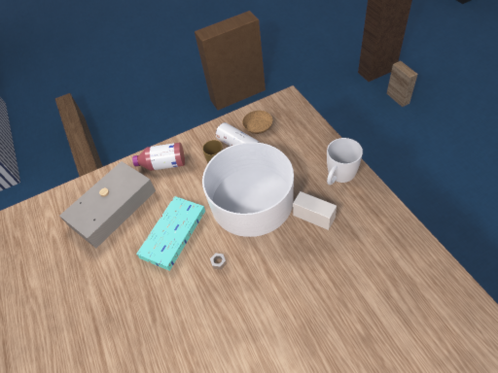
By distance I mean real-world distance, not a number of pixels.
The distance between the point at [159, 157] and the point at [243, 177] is 23.3 cm.
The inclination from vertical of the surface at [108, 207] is 90°.
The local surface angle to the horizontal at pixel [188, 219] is 1°.
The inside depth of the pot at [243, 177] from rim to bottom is 10.0 cm.
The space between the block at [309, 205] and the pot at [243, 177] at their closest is 0.8 cm.
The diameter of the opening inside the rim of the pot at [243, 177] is 21.0 cm.
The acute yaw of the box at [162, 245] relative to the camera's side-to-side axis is 65°.
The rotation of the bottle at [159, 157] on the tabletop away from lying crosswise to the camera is 6°.
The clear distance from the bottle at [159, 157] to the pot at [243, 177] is 11.2 cm.
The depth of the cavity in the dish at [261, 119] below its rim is 1.8 cm.
